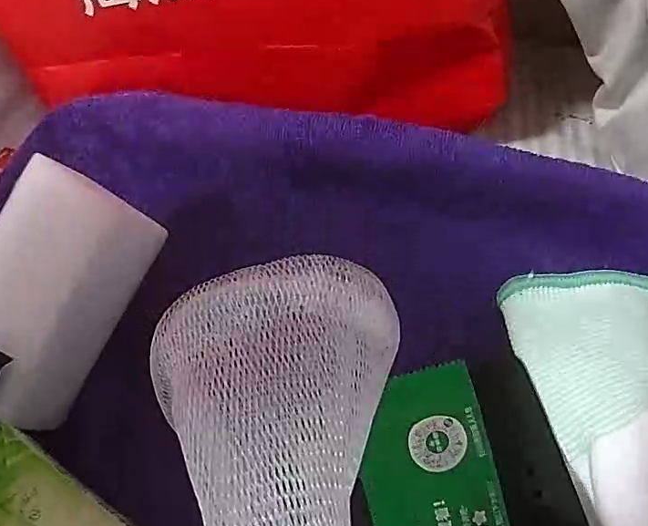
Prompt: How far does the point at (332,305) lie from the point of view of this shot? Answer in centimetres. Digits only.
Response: 11.4

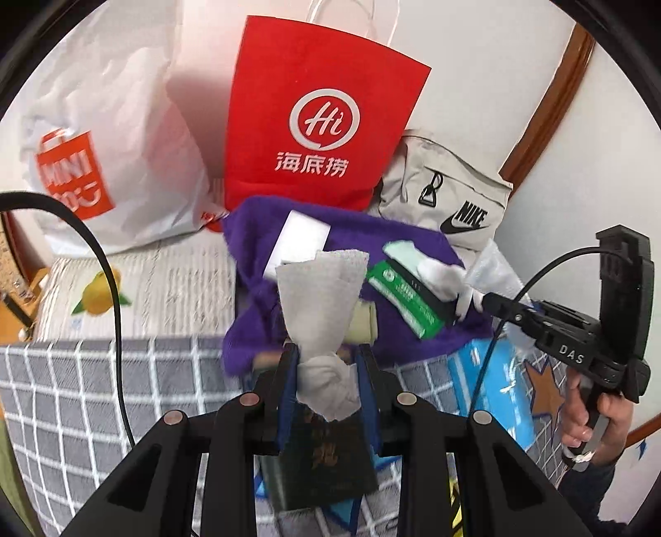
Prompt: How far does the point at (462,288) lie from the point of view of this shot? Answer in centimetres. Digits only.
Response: 33.3

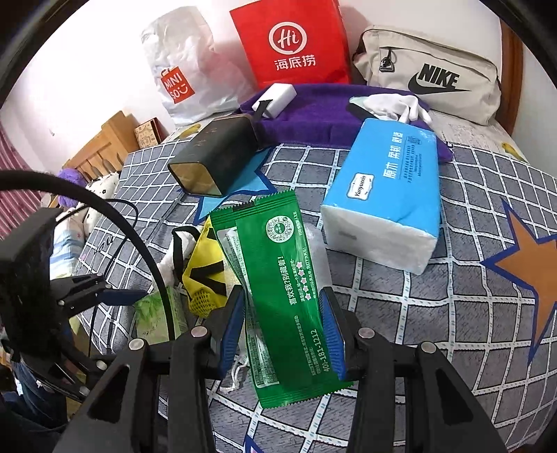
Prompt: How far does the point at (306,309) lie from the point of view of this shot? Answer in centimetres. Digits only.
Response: 11.0

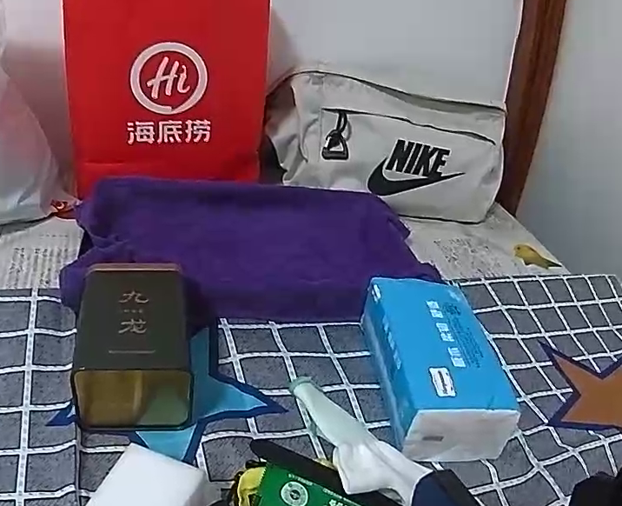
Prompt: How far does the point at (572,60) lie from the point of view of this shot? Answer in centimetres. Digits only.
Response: 79.5

